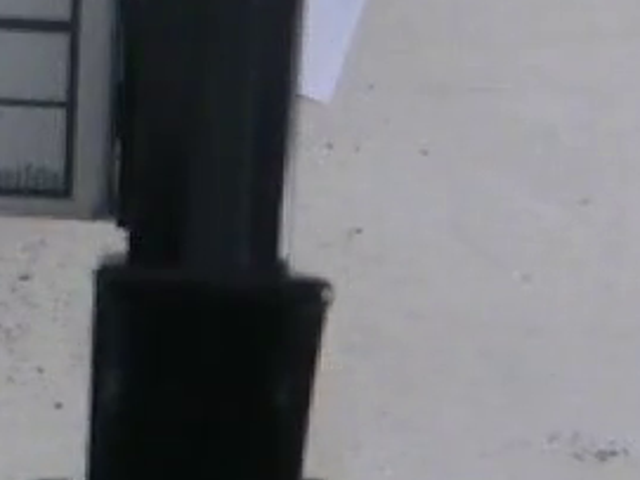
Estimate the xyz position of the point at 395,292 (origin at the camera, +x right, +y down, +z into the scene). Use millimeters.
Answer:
(10, 7, 151)

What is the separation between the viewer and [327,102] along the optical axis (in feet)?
0.479

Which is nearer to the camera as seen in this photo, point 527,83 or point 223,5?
point 223,5

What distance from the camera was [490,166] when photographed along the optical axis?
0.149m

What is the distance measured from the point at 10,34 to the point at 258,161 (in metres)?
0.026

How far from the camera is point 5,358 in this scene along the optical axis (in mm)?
147

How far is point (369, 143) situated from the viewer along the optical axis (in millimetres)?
147

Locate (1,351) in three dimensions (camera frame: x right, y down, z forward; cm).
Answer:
(-4.1, 1.4, 14.7)

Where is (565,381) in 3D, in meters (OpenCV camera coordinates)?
(0.031, 0.018, 0.155)

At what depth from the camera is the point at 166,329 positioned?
9.5 centimetres

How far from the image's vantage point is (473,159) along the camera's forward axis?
0.149 m

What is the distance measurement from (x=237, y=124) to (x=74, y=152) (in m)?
0.018

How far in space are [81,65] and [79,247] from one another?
44 millimetres

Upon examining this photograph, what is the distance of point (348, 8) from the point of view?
142 millimetres

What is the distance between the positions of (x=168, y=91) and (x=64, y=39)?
0.52 inches

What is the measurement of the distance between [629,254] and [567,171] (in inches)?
0.52

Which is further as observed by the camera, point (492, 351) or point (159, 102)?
point (492, 351)

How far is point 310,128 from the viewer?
14.6cm

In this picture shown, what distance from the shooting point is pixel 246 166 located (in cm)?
10.0

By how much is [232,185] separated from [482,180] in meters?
0.057

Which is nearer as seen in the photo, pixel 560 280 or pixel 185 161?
pixel 185 161
